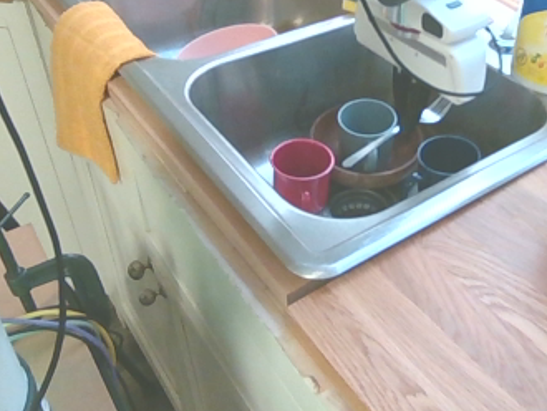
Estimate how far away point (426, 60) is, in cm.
75.1
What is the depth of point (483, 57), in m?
0.72
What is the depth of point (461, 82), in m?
0.71
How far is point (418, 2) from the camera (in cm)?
70.4
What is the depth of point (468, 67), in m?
0.71
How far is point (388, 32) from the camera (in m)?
0.80
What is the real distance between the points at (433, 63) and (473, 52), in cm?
5.2
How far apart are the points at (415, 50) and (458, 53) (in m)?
0.07
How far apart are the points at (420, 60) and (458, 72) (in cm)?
6.6
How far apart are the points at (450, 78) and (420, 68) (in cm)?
4.9
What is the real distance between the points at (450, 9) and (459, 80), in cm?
7.7
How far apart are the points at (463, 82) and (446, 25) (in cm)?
6.6
